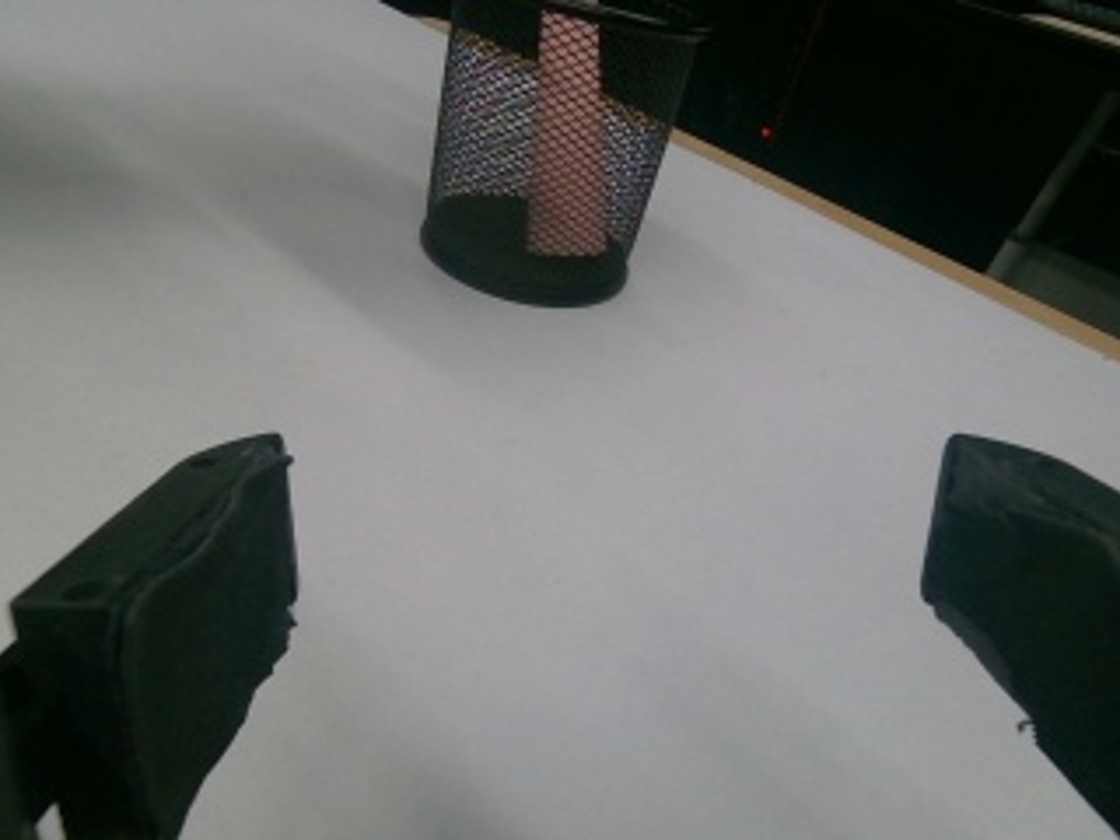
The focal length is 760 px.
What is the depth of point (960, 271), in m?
0.438
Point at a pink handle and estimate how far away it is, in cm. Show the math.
Pixel: (568, 131)
Edge pixels: (537, 134), (603, 134)
Span in the image = 603 - 537 = 66 px
Real span ≈ 2.1 cm
Depth = focal length · real span / span in the image = 760 · 2.1 / 66 = 24.2 cm
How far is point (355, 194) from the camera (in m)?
0.316
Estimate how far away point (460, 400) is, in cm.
22.2
